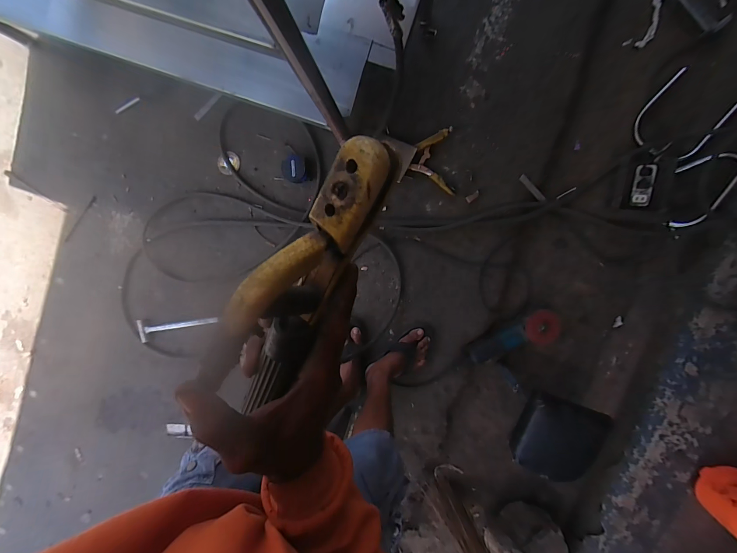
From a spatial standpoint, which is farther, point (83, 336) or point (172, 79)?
point (83, 336)

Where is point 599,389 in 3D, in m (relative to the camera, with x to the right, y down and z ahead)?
(0.741, 0.361, 1.062)

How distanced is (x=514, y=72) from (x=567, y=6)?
18.7 centimetres

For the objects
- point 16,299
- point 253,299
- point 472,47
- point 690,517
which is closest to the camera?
point 253,299

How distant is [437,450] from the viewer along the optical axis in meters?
1.094

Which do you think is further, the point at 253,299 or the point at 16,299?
the point at 16,299

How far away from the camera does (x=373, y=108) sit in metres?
0.899

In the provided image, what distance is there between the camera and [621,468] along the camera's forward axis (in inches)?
38.94

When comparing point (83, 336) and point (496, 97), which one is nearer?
point (496, 97)

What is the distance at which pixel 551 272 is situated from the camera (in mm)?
1014

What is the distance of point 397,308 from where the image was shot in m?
1.002

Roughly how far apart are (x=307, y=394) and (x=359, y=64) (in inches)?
31.30

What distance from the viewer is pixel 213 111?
966mm

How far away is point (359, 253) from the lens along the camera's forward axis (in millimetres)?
1002

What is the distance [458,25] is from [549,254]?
0.683 metres

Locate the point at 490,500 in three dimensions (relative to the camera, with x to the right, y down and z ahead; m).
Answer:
(0.422, 0.773, 1.144)

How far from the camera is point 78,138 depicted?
1.051 metres

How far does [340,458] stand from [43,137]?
1.415 m

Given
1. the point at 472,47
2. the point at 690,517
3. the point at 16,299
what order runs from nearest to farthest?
the point at 472,47, the point at 690,517, the point at 16,299

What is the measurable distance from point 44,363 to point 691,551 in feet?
7.307

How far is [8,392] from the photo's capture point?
3.902 feet

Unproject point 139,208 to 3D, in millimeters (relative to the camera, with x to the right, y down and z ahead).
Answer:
(-733, -216, 1060)

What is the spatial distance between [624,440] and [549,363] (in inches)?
11.59
